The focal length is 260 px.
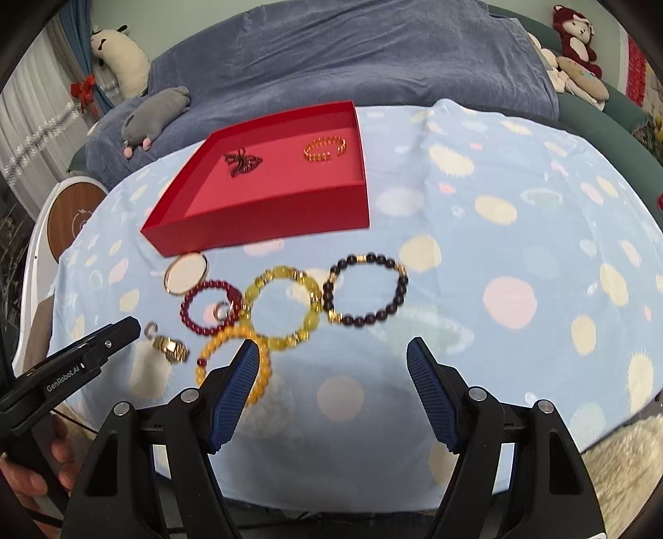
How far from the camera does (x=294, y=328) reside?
179 millimetres

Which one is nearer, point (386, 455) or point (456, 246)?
point (386, 455)

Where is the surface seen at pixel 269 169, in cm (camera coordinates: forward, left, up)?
(31.7, 8.5, 14.8)

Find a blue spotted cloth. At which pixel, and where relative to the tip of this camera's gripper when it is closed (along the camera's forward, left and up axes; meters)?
[477,232], offset (0.070, -0.126, 0.077)

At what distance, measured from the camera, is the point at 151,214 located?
23.2cm

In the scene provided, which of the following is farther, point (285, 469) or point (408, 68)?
point (408, 68)

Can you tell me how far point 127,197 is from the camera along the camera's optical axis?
1.352 feet

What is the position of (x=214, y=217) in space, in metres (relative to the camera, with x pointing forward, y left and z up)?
(0.206, 0.105, 0.055)

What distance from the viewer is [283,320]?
0.606 ft

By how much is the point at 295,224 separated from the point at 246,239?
52 millimetres

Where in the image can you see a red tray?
(265, 226)

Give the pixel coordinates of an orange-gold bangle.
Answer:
[325,148]

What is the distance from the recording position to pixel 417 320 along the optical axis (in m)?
0.167

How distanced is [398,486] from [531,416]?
92 mm

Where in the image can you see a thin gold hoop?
(185,274)

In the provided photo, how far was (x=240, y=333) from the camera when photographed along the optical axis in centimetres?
17.6

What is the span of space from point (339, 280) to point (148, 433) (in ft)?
0.533

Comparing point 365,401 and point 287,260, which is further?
point 287,260

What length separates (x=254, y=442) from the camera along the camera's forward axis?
13.6cm

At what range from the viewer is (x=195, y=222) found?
0.686 feet

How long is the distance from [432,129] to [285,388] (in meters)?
0.357

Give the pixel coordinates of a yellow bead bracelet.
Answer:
(284, 307)

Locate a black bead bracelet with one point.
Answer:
[367,290]
